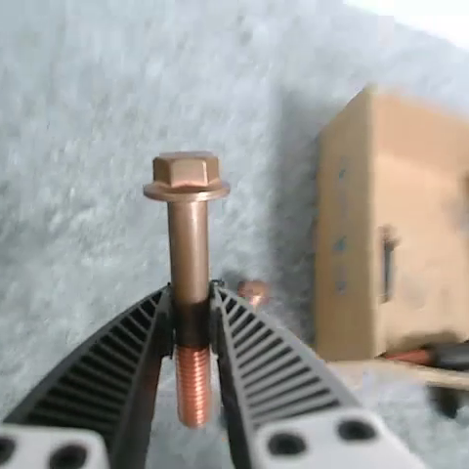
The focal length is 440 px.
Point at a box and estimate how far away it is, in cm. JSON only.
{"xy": [408, 166], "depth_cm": 32.8}
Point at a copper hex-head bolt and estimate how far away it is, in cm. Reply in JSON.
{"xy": [188, 181], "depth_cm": 10.3}
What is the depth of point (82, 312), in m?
0.215
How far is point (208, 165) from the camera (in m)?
0.105
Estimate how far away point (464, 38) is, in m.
0.417
